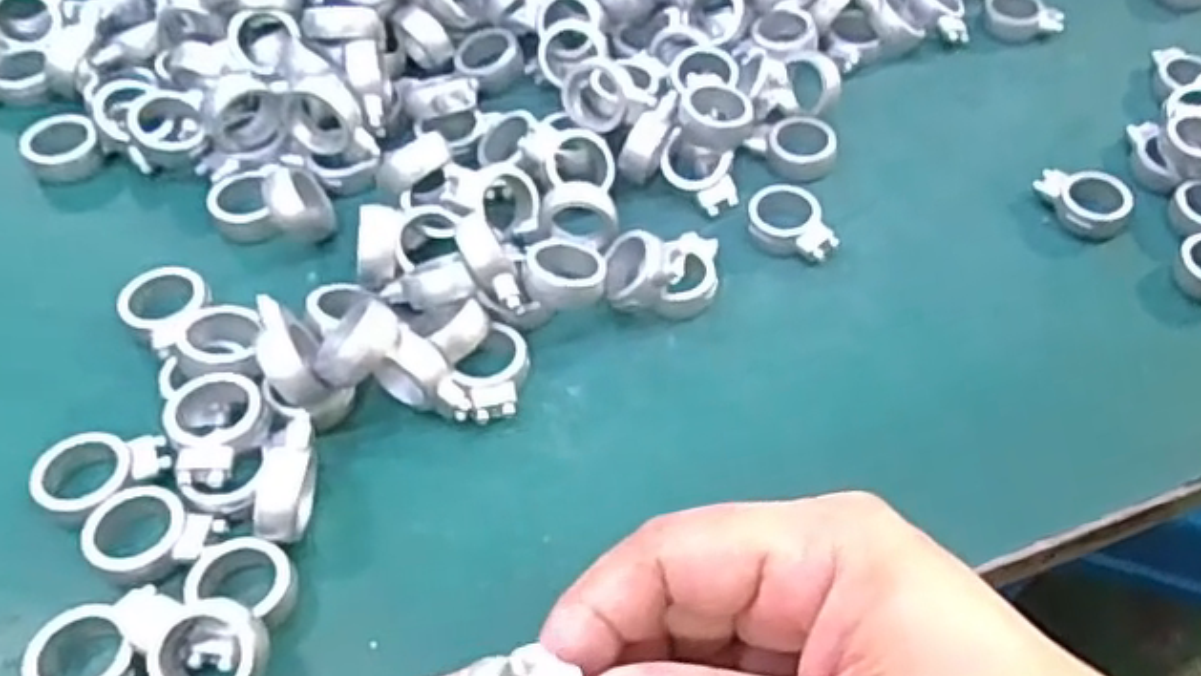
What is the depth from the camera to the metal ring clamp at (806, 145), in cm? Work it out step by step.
Edges: (764, 150), (838, 149)
Actual size across the line of sight ~ 2.7 cm
Size in the image = sqrt((838 - 764)**2 + (150 - 149)**2) = 74 px
Focal length ~ 1060 px
Distance = focal length * actual size / size in the image = 1060 * 2.7 / 74 = 38.7 cm
